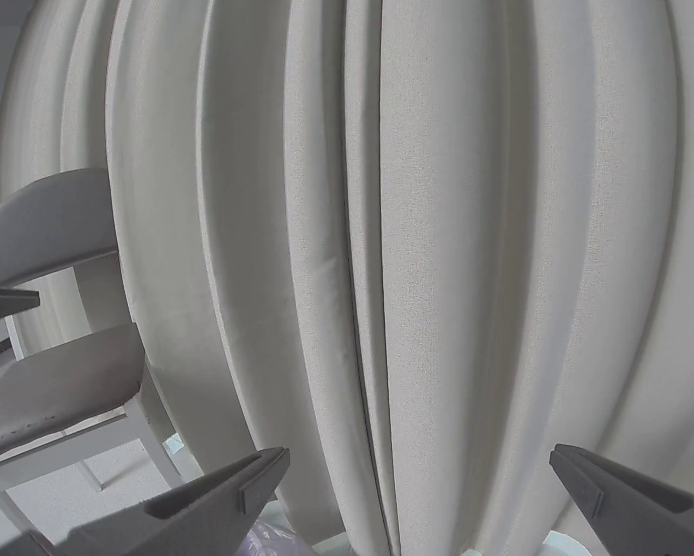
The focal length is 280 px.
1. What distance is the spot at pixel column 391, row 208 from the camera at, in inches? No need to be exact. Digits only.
8
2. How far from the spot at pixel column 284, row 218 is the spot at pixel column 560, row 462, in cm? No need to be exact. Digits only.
32
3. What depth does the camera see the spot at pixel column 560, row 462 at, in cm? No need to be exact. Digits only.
6
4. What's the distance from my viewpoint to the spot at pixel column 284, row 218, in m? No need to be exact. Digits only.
0.32
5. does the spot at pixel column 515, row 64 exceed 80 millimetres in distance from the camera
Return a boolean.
true
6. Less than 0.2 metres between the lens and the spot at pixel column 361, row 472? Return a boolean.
false
